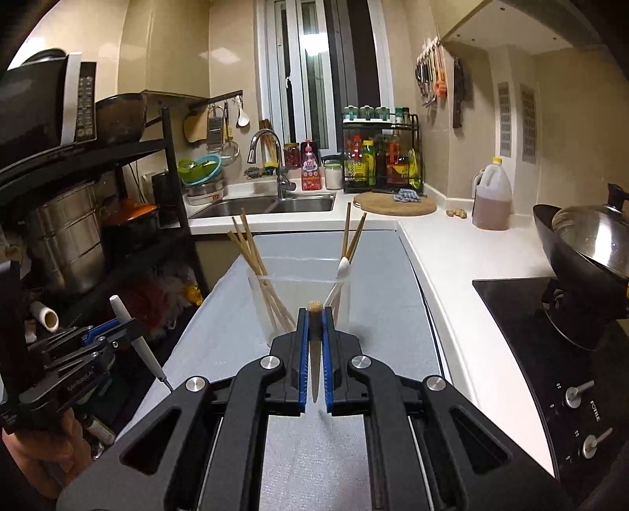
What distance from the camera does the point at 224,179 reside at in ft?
4.588

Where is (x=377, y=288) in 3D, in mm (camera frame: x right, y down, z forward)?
(144, 72, 534)

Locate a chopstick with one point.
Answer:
(314, 341)

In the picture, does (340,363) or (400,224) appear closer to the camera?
(340,363)

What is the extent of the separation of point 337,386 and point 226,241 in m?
0.935

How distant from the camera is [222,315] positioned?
0.490 metres

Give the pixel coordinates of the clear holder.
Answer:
(303, 299)

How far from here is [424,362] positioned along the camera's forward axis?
33.7 cm

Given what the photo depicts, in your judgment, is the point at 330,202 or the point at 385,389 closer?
the point at 385,389

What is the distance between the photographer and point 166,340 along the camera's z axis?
2.679ft

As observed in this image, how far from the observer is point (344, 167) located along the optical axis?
3.912 ft

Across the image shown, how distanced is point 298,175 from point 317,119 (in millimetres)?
381

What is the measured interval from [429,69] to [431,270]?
898 millimetres

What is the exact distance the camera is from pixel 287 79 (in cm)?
119.1

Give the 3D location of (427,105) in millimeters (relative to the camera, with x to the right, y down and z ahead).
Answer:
(528, -706, 870)

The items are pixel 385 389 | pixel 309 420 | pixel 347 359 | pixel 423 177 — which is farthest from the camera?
pixel 423 177

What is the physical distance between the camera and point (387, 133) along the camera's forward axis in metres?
1.139

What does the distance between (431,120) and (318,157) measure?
0.668 meters

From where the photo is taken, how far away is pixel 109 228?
1.969ft
